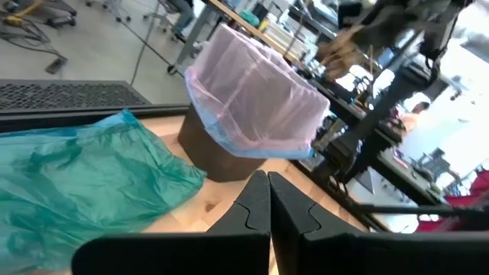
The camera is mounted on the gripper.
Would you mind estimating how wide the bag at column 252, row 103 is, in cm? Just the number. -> 26
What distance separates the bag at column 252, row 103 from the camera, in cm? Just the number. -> 38
